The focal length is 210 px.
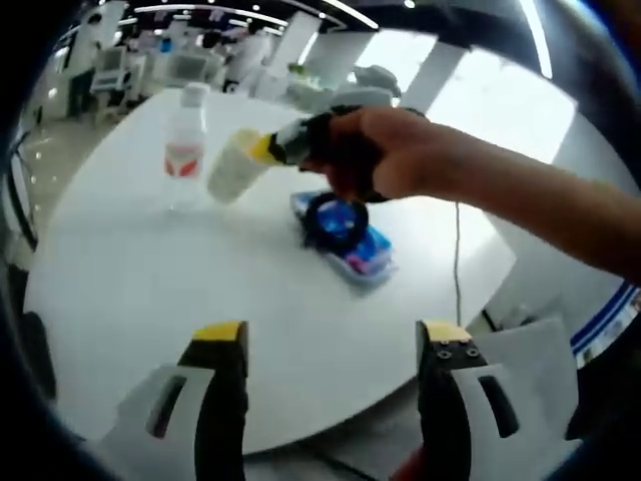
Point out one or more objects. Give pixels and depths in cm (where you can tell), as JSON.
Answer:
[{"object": "white round tabletop", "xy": [131, 272]}, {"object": "blue packet", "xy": [364, 256], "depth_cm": 31.8}, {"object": "coiled black cable", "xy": [336, 218]}, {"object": "clear water bottle", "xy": [184, 150]}]

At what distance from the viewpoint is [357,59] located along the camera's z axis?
324.2 cm

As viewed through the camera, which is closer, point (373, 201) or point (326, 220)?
point (373, 201)

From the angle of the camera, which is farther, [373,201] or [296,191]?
[296,191]

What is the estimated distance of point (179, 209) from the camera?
9.86 inches

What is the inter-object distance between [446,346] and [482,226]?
1389 mm

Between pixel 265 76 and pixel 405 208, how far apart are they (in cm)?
280.0

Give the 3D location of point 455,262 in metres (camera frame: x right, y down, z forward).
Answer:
(0.360, 0.075, 0.528)

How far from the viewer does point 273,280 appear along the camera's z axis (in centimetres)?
25.3

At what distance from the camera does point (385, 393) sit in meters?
0.20

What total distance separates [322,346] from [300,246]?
0.15 metres

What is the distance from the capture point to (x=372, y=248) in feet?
1.06

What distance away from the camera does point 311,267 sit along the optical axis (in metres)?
0.30

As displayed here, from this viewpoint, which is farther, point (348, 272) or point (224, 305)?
point (348, 272)

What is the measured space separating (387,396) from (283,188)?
0.39 metres

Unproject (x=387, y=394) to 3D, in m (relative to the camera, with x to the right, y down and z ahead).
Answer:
(0.070, 0.190, 0.197)

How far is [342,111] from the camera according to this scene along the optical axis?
0.18 metres

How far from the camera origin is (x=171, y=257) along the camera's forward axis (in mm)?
201
